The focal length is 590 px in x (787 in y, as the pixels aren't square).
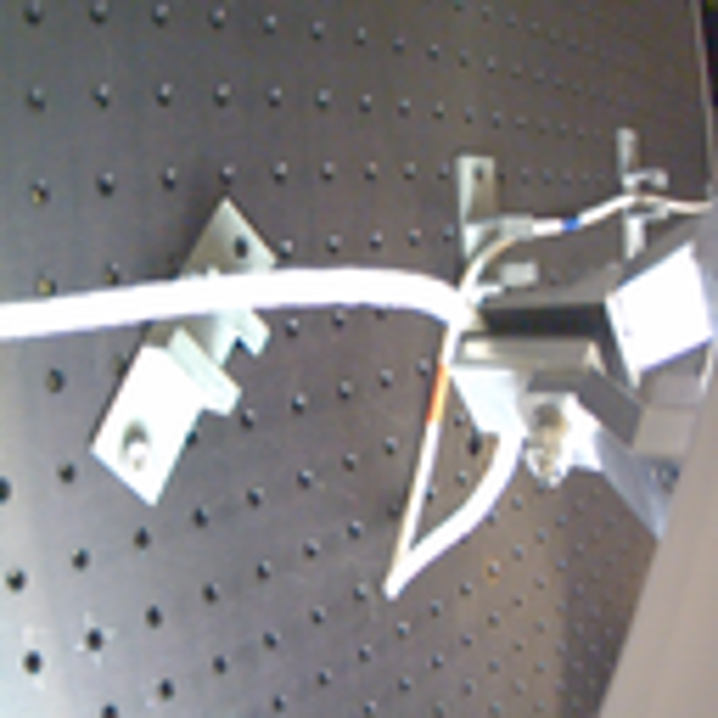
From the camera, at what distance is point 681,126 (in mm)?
509

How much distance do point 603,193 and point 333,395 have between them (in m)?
0.263

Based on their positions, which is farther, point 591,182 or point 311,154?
point 591,182

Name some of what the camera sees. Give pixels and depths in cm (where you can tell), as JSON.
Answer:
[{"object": "cable", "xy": [266, 294]}, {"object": "fixture", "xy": [182, 356], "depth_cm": 18.8}]

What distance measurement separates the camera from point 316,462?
0.837 ft

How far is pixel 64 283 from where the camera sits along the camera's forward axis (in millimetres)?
188

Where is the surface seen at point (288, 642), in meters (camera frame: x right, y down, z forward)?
(-0.029, 0.094, 0.246)

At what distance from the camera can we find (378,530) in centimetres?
27.7

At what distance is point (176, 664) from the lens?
21.4 cm

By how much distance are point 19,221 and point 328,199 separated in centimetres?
13.0

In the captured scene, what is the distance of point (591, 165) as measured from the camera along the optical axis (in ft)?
1.288

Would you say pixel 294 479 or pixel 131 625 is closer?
pixel 131 625

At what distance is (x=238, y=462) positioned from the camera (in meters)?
0.231

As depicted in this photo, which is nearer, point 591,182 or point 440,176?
point 440,176

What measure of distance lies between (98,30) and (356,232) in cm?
12.9

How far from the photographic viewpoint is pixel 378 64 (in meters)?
0.271

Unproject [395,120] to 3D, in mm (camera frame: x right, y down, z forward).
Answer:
(20, -87, 278)

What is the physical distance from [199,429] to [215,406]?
0.026 meters
